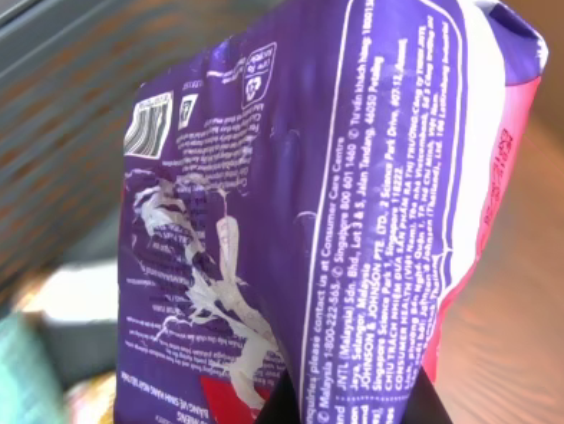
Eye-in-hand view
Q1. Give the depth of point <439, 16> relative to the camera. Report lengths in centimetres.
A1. 5.9 cm

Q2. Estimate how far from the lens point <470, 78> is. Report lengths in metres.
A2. 0.059 m

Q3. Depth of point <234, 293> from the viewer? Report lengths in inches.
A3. 3.4 in

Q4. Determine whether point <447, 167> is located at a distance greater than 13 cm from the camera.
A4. no

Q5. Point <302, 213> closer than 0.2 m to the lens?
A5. yes

